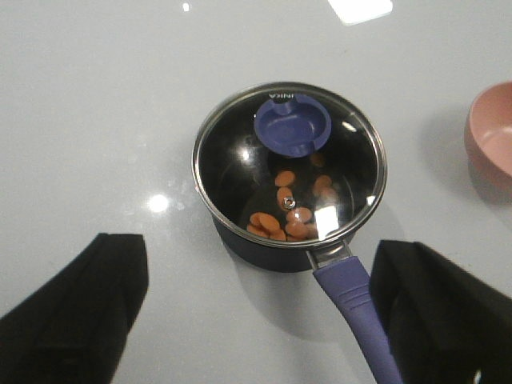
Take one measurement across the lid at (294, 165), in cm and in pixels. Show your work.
Real size ≈ 17.2 cm
Edge pixels: (193, 165), (385, 165)
Size in pixels = 385 - 193 = 192 px
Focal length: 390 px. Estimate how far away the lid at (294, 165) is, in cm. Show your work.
Depth = focal length × real size / size in pixels = 390 × 17.2 / 192 = 34.9 cm
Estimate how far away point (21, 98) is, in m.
0.519
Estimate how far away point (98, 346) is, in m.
0.074
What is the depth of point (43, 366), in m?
0.067
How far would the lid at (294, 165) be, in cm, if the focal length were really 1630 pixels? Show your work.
Depth = focal length × real size / size in pixels = 1630 × 17.2 / 192 = 146.0 cm
